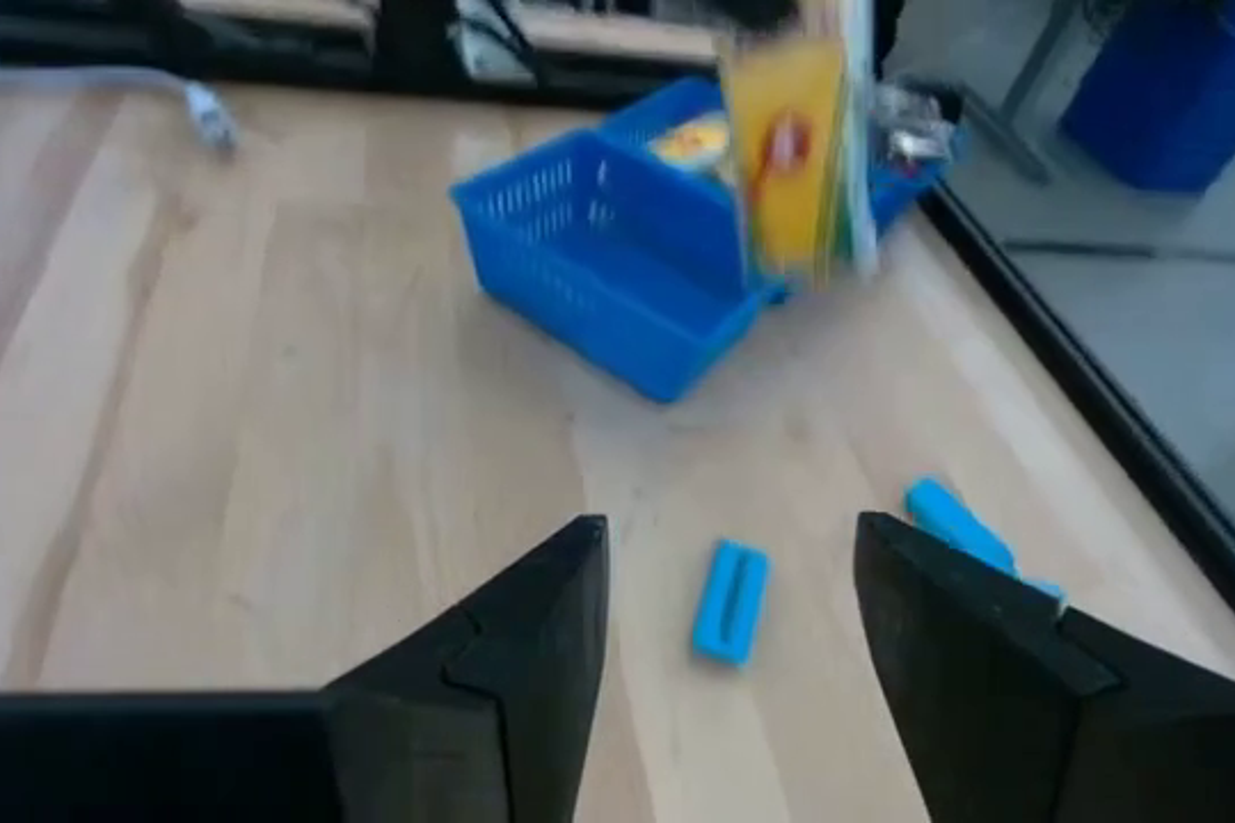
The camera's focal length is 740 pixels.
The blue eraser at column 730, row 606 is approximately 2.4 centimetres in width.
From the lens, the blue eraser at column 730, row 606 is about 29.2 centimetres away.
